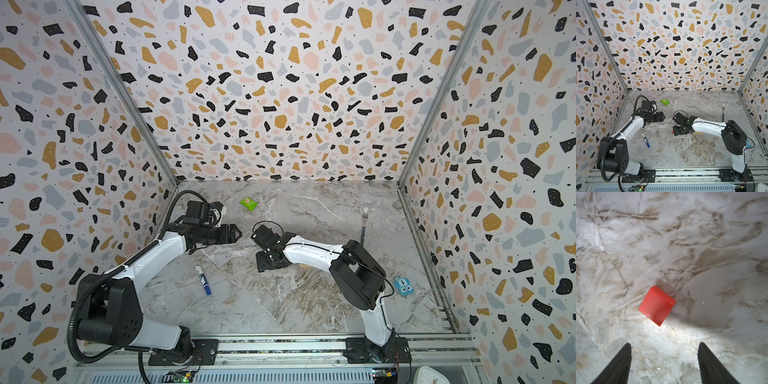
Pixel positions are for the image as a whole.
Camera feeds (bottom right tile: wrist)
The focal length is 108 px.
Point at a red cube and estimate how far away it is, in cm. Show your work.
Position in the image: (657, 306)
Edge pixels: (645, 297), (668, 314)
Span in the image = sqrt((668 - 645)^2 + (314 - 297)^2) = 29 px
Physical span ≈ 3.0 cm
Distance = focal length * physical span / span in the image = 108 * 3.0 / 29 = 11.2 cm
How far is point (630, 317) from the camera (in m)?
0.141
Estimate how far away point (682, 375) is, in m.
0.134
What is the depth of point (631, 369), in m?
0.151
